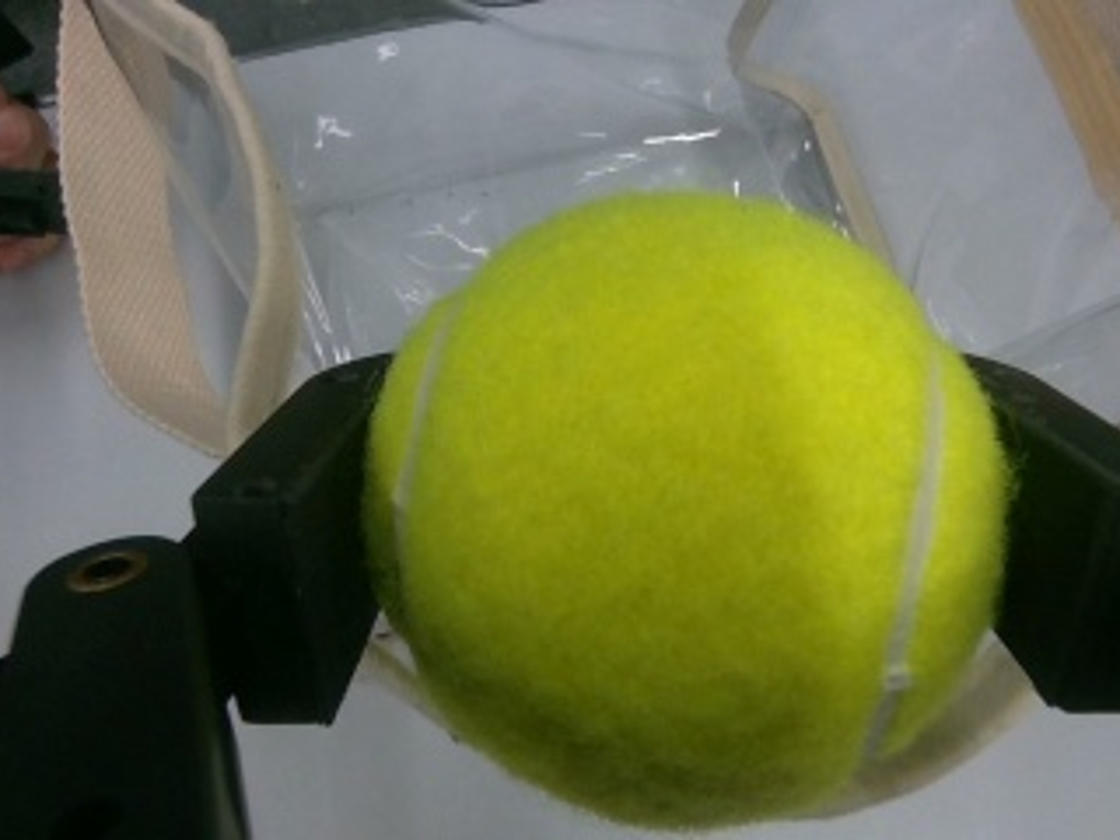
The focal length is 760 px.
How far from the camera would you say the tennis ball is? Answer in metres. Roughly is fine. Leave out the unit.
0.07
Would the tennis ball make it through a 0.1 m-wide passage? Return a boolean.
True
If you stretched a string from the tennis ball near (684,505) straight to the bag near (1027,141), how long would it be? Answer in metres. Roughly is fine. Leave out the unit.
0.35
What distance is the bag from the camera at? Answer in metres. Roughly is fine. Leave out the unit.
0.33
